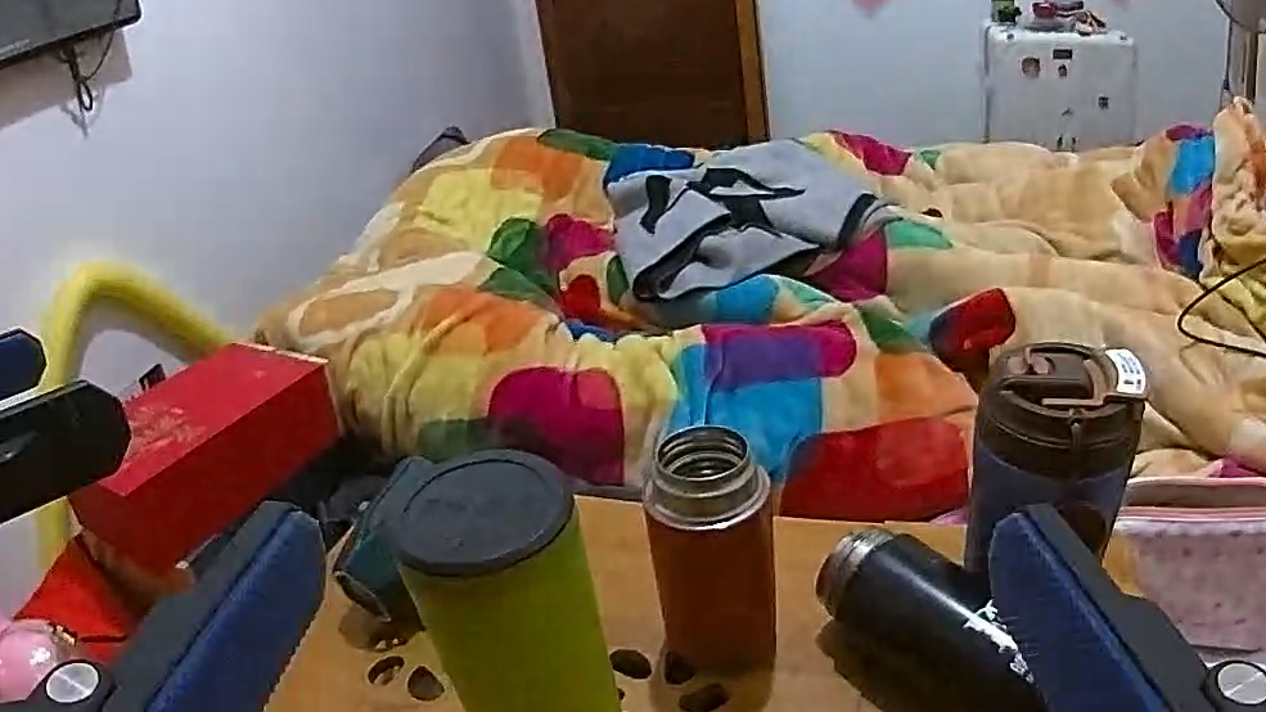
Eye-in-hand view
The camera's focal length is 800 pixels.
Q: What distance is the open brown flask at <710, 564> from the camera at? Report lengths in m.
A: approximately 0.350 metres
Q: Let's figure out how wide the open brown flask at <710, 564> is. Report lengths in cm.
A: approximately 5.9 centimetres
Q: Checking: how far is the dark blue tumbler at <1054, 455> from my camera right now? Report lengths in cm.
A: approximately 30.8 centimetres
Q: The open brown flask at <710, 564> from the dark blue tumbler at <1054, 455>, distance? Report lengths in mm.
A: approximately 163 millimetres
